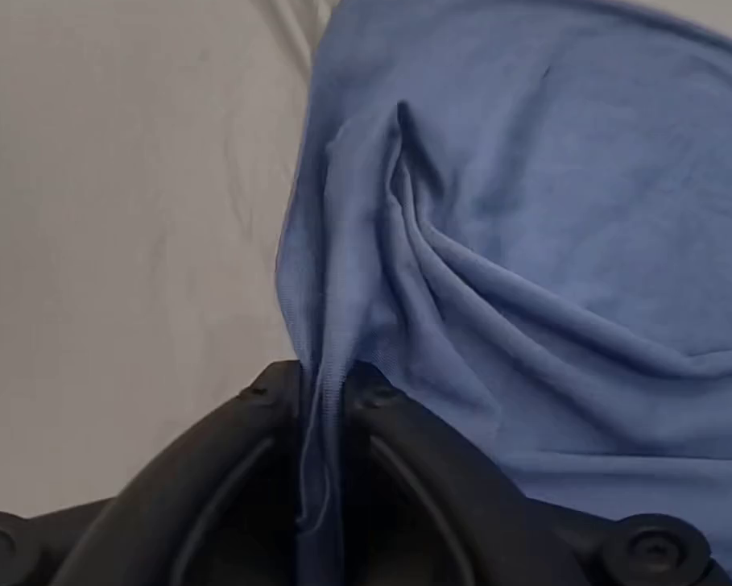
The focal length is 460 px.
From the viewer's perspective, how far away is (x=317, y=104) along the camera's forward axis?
19.9cm

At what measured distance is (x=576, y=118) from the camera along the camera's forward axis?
0.668 ft

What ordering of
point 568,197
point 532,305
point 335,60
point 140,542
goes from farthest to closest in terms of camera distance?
point 335,60 → point 568,197 → point 532,305 → point 140,542

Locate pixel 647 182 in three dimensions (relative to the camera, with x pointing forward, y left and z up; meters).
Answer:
(0.192, -0.137, 0.045)

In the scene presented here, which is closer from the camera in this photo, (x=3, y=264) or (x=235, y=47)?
(x=3, y=264)

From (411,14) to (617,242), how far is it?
0.558 ft

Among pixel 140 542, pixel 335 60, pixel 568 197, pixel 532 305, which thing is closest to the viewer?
pixel 140 542

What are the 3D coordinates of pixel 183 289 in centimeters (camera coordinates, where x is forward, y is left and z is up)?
(16.9, 7.0, -0.1)

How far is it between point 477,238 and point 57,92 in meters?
0.25

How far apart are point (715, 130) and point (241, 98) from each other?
0.892 feet

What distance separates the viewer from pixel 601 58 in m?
0.22

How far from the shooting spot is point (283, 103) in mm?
209

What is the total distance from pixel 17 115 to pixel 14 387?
0.550 feet

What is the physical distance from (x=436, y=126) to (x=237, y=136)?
9.3cm

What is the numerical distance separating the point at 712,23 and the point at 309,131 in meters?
0.36

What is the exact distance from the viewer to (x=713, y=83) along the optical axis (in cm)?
22.4

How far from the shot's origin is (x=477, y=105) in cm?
19.9

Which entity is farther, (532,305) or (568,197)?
(568,197)

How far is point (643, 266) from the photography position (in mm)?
173

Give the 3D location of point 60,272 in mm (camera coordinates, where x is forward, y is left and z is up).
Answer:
(168, 129, 2)

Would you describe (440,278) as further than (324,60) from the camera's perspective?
No

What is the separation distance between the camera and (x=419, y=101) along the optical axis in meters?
0.20

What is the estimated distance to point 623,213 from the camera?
183 mm
